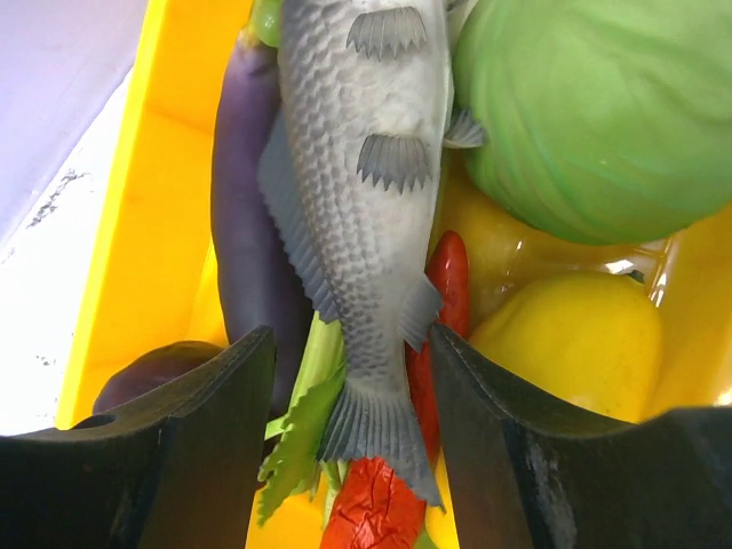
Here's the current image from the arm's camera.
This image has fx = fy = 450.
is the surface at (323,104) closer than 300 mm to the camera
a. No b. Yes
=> b
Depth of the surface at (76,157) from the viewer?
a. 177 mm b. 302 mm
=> b
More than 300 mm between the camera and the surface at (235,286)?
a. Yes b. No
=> b
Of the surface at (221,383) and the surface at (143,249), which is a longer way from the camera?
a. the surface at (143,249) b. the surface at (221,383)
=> a
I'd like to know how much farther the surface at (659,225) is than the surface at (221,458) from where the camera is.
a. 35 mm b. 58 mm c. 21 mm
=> c
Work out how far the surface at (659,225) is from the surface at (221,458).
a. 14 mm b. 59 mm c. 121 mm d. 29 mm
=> c
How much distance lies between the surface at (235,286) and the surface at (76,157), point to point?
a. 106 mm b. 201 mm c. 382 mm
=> b
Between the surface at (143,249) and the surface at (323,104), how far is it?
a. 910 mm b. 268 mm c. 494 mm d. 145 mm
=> d
